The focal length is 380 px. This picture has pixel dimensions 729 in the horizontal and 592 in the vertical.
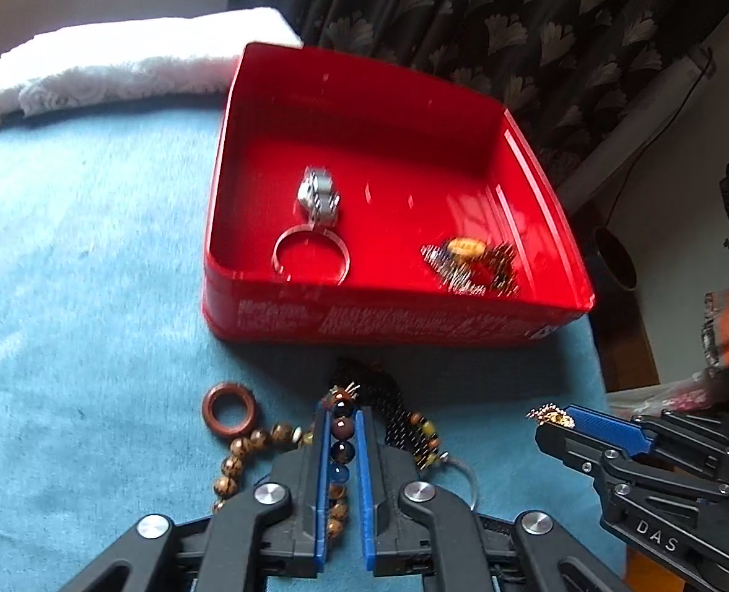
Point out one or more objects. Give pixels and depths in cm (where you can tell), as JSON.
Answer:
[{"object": "wooden ring", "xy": [231, 408]}, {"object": "blue tablecloth", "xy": [51, 303], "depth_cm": 17.2}, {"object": "silver watch", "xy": [318, 194], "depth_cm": 25.8}, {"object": "red tin", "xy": [392, 326], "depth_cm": 21.2}]

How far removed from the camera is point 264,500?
7.1 cm

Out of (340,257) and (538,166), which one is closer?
(340,257)

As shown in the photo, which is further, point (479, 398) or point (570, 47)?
point (570, 47)

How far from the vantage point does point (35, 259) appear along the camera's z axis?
178 mm

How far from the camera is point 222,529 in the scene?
0.199 feet

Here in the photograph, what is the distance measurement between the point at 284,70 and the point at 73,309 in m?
0.249

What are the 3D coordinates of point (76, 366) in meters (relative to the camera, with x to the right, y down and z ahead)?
(-0.159, 0.036, 0.164)

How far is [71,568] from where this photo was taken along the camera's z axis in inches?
4.36

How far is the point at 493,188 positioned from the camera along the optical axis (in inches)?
14.04

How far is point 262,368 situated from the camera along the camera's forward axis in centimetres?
20.6

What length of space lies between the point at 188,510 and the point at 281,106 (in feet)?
1.062

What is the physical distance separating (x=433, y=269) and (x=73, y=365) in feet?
0.825

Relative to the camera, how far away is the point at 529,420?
25.3 centimetres

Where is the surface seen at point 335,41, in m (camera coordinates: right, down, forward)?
(-0.057, -0.593, 0.737)

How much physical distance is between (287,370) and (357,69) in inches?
10.12

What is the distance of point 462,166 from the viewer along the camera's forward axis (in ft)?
1.214

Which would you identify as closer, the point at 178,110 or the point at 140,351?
the point at 140,351
